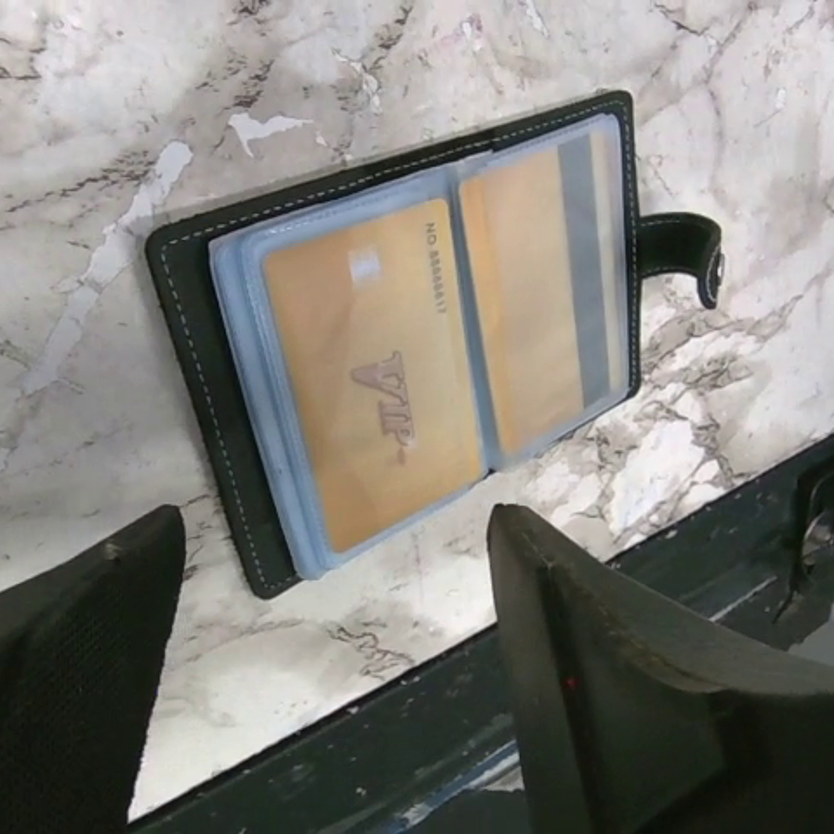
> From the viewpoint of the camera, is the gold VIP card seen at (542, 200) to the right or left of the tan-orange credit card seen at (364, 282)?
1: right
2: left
1
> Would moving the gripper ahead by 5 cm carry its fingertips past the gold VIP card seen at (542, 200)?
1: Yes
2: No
2
